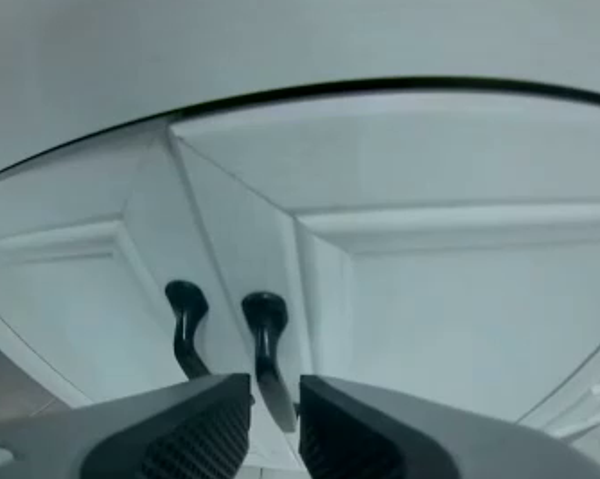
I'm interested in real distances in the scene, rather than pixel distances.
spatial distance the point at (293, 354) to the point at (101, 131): 12 cm
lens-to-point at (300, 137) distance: 7 cm
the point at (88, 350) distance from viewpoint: 16 cm
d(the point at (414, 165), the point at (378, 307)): 6 cm
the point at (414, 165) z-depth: 7 cm
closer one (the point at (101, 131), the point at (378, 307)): the point at (101, 131)
